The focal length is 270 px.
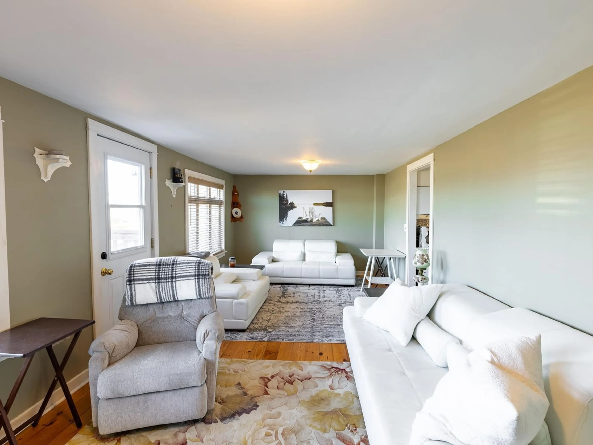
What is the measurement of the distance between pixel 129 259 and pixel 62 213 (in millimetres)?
845

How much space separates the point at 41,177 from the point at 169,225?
5.51 feet

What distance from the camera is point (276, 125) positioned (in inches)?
101

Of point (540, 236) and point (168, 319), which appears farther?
point (168, 319)

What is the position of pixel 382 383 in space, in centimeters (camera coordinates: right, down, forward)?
(52, 96, 162)

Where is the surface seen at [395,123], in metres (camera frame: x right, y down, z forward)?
(0.90, -0.90, 2.45)

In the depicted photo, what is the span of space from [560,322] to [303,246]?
4671 millimetres

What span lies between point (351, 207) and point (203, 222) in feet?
10.5

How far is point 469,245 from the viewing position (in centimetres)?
254

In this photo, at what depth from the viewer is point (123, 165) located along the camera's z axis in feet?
9.33

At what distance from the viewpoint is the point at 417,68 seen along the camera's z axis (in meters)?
1.48

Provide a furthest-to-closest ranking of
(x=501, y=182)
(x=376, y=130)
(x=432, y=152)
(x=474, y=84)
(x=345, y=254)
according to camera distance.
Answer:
(x=345, y=254)
(x=432, y=152)
(x=376, y=130)
(x=501, y=182)
(x=474, y=84)

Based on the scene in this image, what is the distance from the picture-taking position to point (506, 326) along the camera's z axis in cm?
156

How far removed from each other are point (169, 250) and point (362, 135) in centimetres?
280

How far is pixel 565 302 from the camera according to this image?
1.53 m

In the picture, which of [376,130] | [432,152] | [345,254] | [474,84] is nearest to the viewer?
[474,84]

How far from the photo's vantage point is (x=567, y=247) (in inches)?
59.7

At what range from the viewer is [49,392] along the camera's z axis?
190 centimetres

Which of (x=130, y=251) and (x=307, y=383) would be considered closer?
(x=307, y=383)

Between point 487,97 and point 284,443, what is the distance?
2656 mm

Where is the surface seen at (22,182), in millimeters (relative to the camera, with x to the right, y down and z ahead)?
(-1812, -266, 1892)

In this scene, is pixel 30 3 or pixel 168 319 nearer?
pixel 30 3

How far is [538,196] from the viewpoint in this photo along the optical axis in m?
1.73
